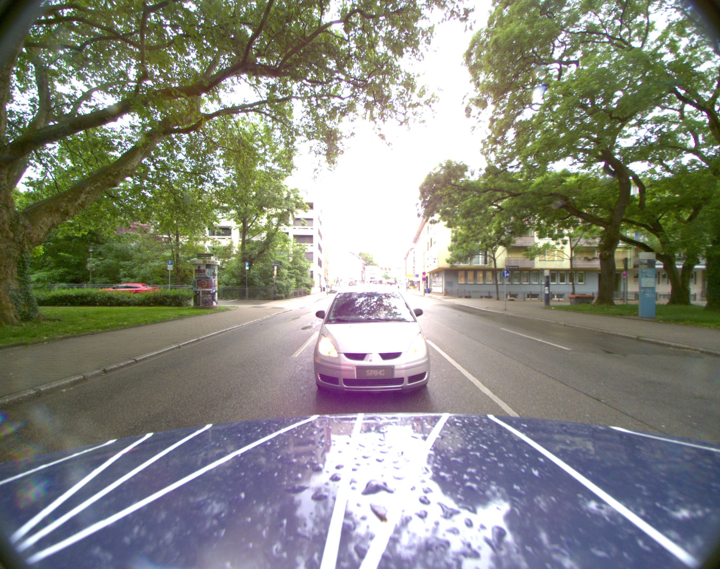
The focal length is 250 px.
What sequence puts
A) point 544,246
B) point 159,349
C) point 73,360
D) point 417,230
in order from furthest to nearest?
point 417,230
point 544,246
point 159,349
point 73,360

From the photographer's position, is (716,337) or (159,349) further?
(716,337)

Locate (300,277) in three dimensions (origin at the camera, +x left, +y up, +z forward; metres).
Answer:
(7.95, 1.30, 32.93)

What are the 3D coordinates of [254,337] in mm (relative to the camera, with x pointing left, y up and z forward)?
(3512, -1659, 8318)

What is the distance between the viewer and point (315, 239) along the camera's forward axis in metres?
46.2

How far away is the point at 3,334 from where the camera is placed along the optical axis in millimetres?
6444

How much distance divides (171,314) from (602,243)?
82.4ft

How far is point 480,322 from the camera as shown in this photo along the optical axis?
441 inches

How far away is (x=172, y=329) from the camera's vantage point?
916 centimetres

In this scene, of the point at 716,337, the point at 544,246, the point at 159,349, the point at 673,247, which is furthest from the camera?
the point at 544,246

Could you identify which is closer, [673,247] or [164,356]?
[164,356]

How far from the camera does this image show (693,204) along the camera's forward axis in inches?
602

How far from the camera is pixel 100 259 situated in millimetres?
25585

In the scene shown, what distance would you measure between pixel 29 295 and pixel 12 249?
1348 mm

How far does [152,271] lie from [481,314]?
32.9m

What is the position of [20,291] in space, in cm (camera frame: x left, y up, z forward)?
(968, -13, 717)

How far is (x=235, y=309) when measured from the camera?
16111mm

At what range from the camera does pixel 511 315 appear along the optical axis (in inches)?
552

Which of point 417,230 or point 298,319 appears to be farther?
point 417,230

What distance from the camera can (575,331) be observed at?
31.7 ft

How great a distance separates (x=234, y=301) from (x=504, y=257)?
108ft

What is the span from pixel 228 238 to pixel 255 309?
2747 centimetres

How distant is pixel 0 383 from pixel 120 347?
8.24 ft
